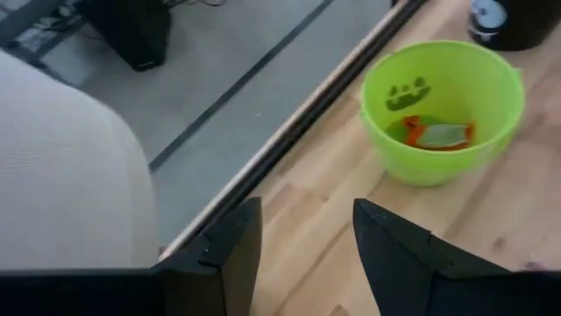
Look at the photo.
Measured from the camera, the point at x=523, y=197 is 12.6 inches away.
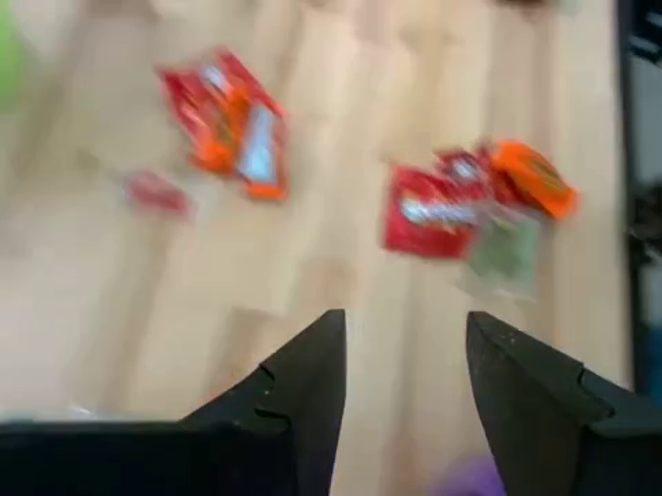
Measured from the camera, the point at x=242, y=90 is 14.1 inches away.
